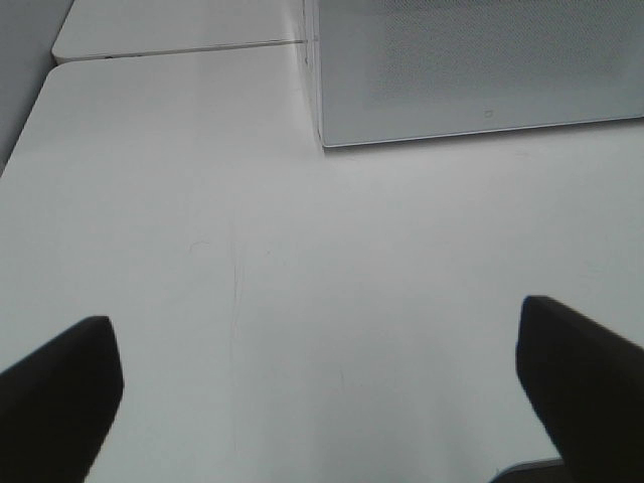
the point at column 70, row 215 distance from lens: 19.5 inches
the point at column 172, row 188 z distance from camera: 20.2 inches
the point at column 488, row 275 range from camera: 16.7 inches
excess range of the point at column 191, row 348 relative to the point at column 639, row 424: 12.3 inches
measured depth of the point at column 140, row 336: 15.8 inches
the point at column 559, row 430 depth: 4.2 inches
